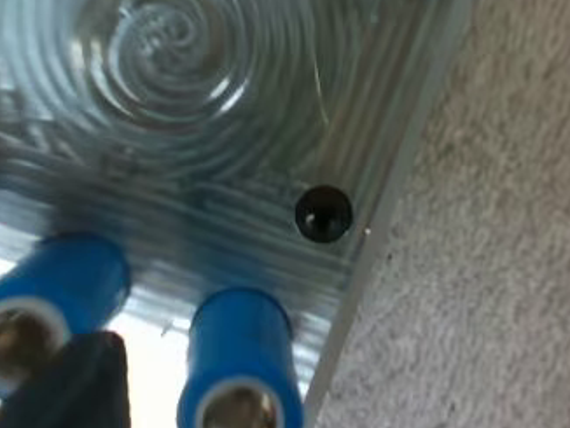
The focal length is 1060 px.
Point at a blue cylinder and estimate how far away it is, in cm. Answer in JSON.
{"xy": [238, 406], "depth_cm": 15.6}
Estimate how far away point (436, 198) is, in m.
0.246
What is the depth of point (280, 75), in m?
0.189
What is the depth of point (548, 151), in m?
0.248
